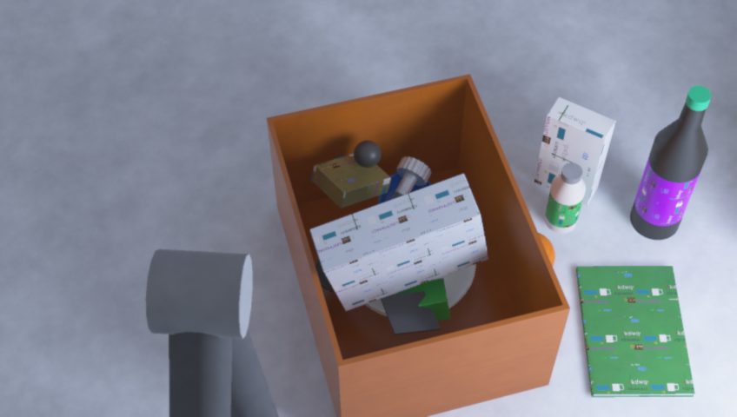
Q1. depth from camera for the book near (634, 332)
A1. 1.68 metres

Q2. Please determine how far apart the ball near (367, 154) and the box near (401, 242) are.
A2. 0.23 metres

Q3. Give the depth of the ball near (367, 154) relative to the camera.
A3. 1.66 metres

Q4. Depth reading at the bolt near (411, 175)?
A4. 1.68 metres

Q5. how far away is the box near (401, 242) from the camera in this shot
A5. 1.46 metres

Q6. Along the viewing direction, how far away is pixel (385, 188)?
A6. 1.69 metres

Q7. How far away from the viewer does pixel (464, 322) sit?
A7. 1.70 metres

